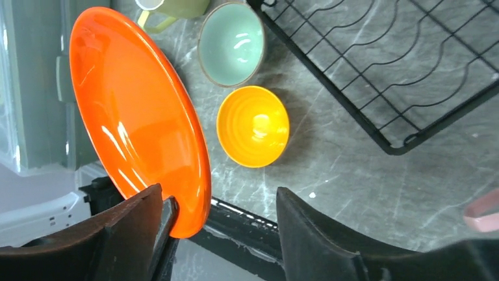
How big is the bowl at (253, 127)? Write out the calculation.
Physical size ≈ 12.6 cm
Edge pixels: (253, 86), (253, 167)
Apparent size = 167 - 86 = 81 px
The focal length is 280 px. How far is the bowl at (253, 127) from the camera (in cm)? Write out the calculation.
Depth = focal length × physical size / apparent size = 280 × 12.6 / 81 = 43.6 cm
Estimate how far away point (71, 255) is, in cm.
6.4
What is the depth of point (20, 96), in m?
0.528
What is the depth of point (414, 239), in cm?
38.4
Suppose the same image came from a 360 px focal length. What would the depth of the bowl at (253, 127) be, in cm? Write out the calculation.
Depth = focal length × physical size / apparent size = 360 × 12.6 / 81 = 56.0 cm
